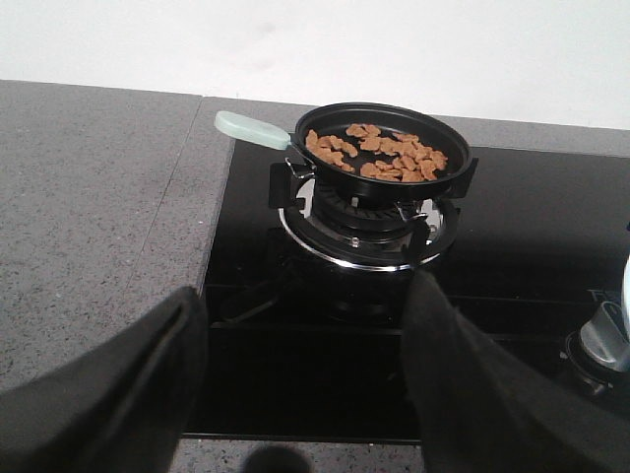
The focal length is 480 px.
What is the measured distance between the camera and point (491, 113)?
2.429ft

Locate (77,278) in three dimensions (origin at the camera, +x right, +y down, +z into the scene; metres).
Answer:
(-0.195, 0.052, 0.397)

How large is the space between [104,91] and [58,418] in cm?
69.7

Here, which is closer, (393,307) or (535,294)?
(393,307)

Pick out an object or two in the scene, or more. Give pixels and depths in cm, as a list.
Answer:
- grey stone counter (89, 218): 45.8 cm
- black frying pan (389, 148): 48.0 cm

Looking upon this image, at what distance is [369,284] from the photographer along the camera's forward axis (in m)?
0.417

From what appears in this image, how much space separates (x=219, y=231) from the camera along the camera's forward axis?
458mm

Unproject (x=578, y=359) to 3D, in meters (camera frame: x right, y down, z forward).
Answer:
(0.199, 0.109, 0.368)

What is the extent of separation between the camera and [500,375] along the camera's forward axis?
0.264ft

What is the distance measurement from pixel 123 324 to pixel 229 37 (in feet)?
1.417

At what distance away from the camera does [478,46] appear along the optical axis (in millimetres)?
674

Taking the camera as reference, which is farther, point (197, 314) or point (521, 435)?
point (197, 314)

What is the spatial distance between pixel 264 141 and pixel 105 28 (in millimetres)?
391

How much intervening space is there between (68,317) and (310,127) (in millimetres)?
266

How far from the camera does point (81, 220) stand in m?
0.456

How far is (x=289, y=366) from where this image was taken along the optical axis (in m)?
0.344

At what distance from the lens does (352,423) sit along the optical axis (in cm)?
31.4

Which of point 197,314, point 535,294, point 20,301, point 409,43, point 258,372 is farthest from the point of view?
point 409,43
